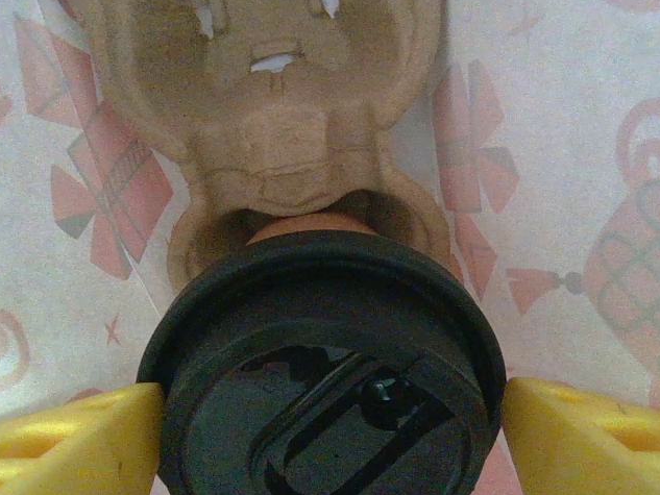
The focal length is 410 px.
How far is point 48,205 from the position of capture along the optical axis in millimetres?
102

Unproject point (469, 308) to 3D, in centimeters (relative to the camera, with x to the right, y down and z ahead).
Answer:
(3.2, 1.4, 9.2)

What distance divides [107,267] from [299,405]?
0.255ft

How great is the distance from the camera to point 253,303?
0.272 feet

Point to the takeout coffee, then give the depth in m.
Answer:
[319,310], 0.077 m

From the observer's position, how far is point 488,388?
9.8cm

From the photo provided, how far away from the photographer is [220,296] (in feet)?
0.292

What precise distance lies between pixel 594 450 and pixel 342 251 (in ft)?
0.180

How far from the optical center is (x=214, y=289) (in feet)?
0.288

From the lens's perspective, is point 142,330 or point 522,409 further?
point 142,330

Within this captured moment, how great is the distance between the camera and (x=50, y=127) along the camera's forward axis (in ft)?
0.342

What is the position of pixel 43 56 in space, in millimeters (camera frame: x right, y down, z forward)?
(-72, -48, 102)

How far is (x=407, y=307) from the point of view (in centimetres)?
8.3

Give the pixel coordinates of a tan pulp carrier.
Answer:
(272, 122)

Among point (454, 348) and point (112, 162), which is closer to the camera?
point (454, 348)

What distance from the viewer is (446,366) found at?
0.252 feet

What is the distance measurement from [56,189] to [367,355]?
3.57 inches
